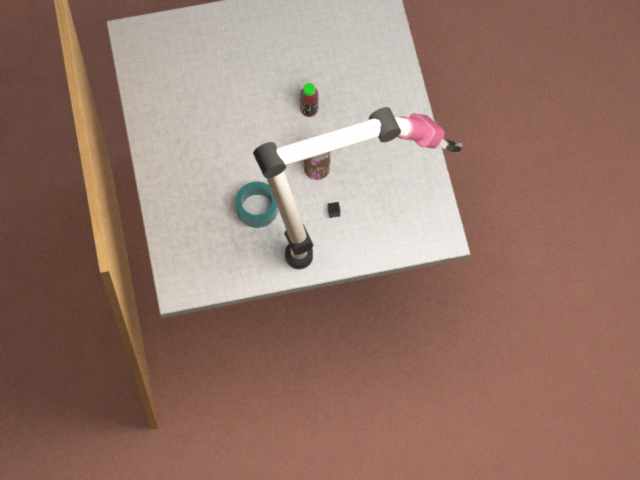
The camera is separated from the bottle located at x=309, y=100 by 3.96m.
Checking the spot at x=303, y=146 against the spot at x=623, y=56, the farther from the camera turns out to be the spot at x=623, y=56.
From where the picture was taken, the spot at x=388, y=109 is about 3.39m away.
